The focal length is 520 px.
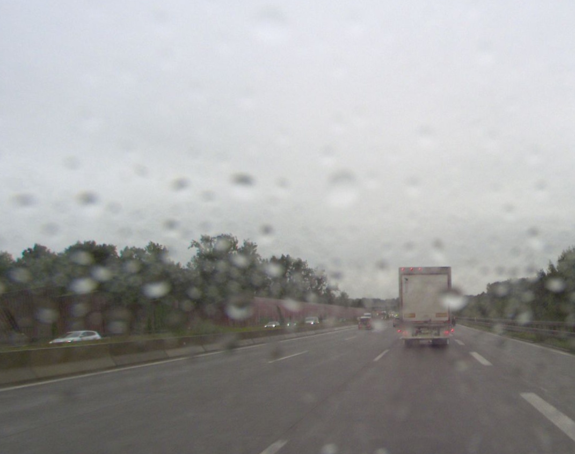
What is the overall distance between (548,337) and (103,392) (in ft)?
74.9

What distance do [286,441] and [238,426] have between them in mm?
1316

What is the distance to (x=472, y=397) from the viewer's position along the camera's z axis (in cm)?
871

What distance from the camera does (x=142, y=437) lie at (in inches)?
280

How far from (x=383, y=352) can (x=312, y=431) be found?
15.4 meters

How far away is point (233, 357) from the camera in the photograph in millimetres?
21144

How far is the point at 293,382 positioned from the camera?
12.2m

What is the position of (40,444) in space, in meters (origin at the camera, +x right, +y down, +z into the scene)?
(-2.98, 2.68, 7.05)

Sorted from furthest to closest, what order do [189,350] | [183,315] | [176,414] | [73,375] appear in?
[183,315] → [189,350] → [73,375] → [176,414]

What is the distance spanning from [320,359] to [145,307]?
48.6 meters

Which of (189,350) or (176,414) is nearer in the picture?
(176,414)

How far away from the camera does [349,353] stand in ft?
71.1

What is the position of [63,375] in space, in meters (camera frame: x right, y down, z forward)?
(-6.10, 4.22, 16.16)

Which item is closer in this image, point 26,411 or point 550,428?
point 550,428

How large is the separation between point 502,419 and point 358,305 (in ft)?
57.9

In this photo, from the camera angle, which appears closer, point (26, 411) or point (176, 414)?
point (176, 414)

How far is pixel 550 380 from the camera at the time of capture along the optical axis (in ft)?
34.6

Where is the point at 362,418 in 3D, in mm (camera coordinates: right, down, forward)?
(1078, 2781, 7417)

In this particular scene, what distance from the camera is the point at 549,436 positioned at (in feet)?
18.6

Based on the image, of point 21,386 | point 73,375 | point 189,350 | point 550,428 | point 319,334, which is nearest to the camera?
point 550,428

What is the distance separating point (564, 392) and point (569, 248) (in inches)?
1352

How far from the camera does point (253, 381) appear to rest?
42.0 feet

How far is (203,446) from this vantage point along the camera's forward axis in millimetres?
6256
